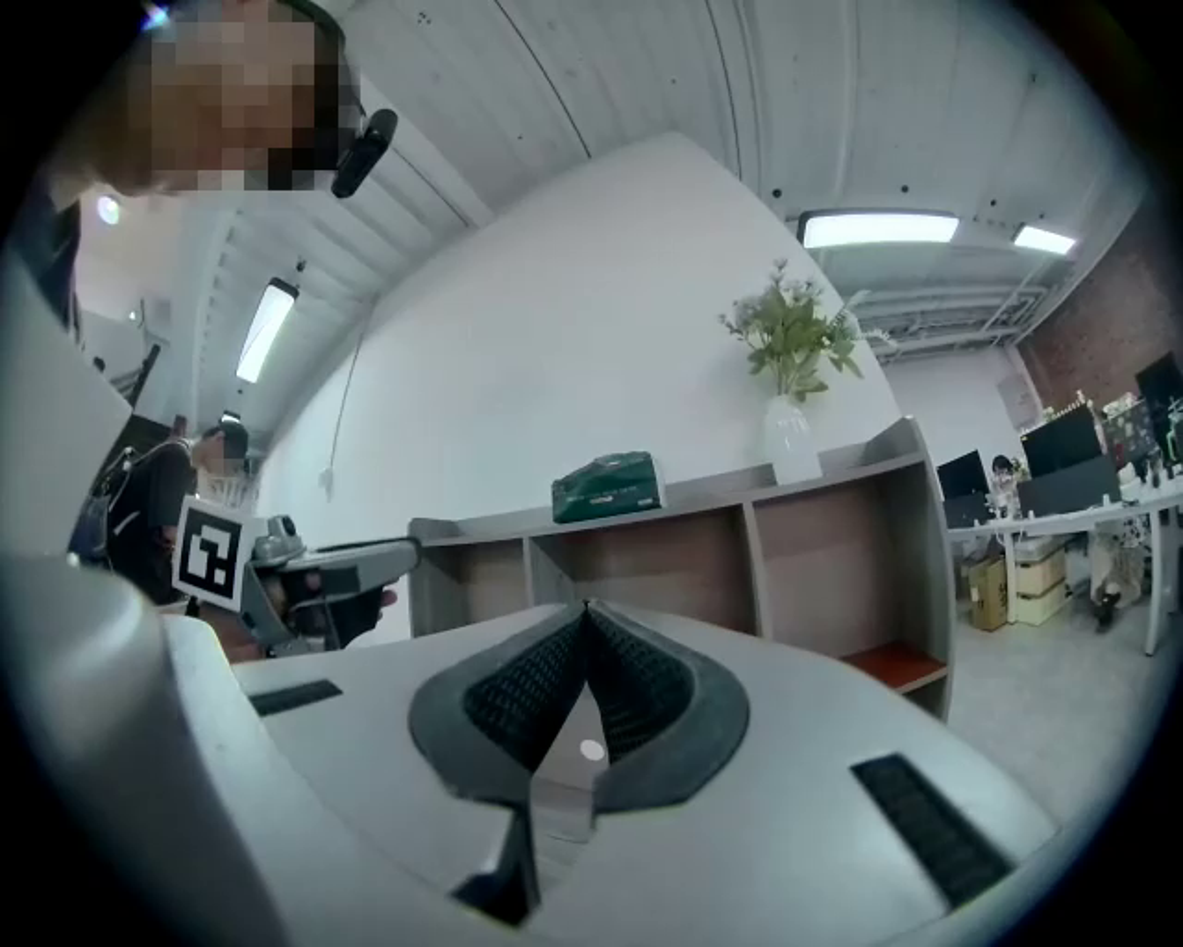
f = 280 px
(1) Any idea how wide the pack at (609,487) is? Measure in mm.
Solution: I'd put it at 88 mm.
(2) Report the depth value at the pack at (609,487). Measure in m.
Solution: Depth: 0.394 m.
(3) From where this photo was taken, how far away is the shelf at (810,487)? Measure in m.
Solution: 0.292 m from the camera.
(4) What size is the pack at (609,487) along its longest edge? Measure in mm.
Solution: Around 159 mm long.
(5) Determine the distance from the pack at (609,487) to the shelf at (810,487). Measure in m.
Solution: 0.264 m
